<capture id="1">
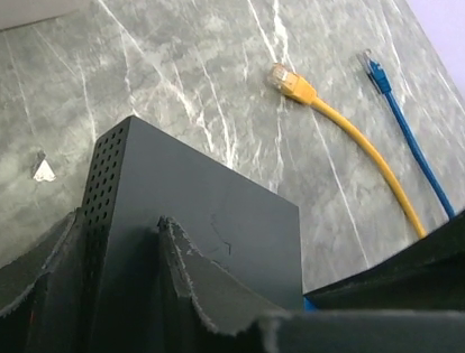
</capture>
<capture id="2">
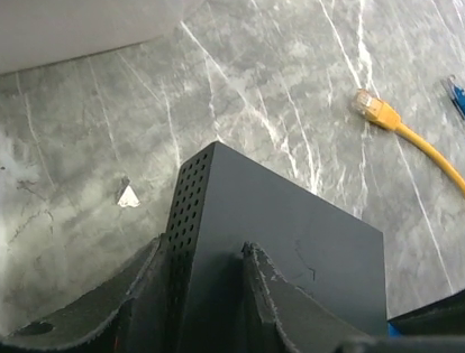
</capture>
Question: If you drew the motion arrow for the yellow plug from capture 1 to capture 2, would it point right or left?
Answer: Right

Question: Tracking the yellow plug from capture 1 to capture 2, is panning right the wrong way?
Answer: No

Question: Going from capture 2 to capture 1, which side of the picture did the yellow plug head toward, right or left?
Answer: Left

